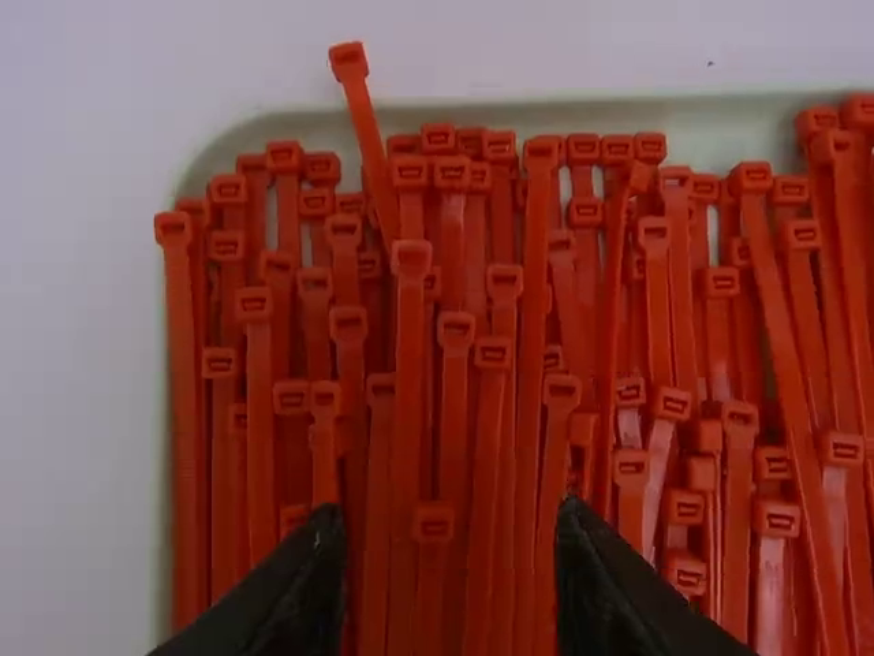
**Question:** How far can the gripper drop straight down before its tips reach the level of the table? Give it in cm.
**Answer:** 3.9

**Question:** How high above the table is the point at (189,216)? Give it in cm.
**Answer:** 1.6

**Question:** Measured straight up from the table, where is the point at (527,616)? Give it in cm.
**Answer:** 0.0

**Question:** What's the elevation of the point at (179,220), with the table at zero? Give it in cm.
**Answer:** 1.6

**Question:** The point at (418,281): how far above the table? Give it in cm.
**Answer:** 1.7

